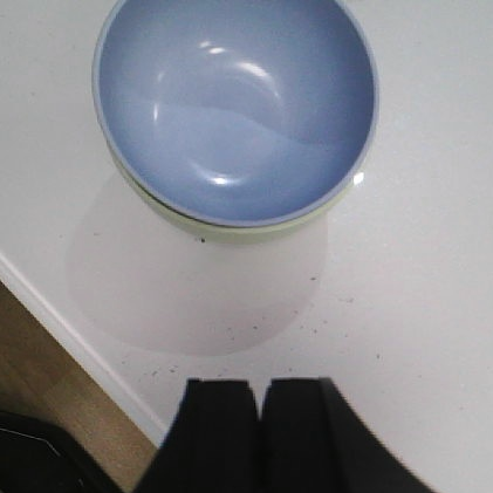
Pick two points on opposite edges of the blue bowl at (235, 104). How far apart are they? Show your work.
Real span ~ 13.2 cm
Edges: (97, 113), (376, 113)
Span in the image = 376 - 97 = 279 px
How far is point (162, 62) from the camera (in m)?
0.31
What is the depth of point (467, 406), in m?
0.30
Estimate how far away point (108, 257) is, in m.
0.32
